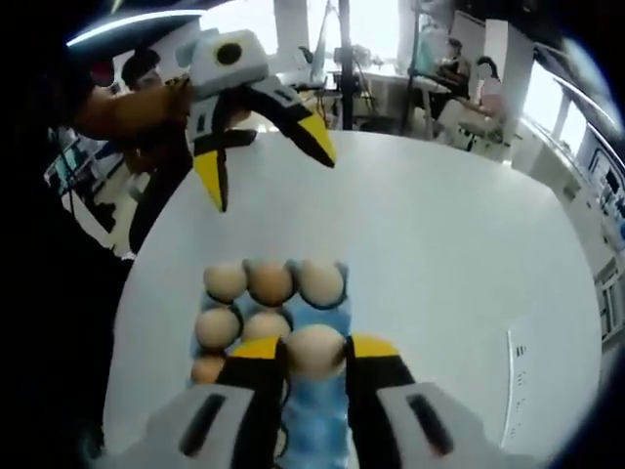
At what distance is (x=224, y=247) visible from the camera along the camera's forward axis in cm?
25.1

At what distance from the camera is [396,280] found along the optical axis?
8.47 inches

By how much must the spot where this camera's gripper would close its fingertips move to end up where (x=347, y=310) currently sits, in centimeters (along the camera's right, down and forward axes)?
(1.6, 0.4, 4.0)

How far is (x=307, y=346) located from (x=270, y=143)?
43.2cm

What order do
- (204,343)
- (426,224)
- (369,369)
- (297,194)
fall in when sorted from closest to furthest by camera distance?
(369,369), (204,343), (426,224), (297,194)

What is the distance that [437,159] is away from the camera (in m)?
0.371

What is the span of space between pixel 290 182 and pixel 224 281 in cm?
20.6

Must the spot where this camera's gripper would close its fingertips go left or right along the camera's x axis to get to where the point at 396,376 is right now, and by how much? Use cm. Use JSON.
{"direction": "right", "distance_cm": 2.0}

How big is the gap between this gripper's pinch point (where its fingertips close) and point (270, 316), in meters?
0.055

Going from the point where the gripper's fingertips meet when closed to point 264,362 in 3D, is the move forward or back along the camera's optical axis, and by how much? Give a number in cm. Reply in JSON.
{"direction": "back", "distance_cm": 5.4}

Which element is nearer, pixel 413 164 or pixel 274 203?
pixel 274 203

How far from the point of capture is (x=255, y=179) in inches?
13.18

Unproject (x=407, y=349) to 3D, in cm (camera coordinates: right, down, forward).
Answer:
(9.2, 10.8, 16.9)

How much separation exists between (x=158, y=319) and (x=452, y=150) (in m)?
0.678

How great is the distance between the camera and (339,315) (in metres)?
0.169

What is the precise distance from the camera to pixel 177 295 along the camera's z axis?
210 millimetres

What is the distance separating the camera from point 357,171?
1.103 feet

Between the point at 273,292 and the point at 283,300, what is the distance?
0.038 ft

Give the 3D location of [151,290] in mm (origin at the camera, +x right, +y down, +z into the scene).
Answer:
(-226, 69, 212)

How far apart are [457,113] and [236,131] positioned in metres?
1.880

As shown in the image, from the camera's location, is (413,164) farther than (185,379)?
Yes

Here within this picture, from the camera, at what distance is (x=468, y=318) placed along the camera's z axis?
0.179 m

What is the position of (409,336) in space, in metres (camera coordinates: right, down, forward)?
(0.096, 0.097, 0.177)

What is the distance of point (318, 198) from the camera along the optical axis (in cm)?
29.7

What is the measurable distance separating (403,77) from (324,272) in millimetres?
1941

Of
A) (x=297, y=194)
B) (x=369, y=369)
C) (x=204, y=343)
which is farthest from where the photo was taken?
(x=297, y=194)
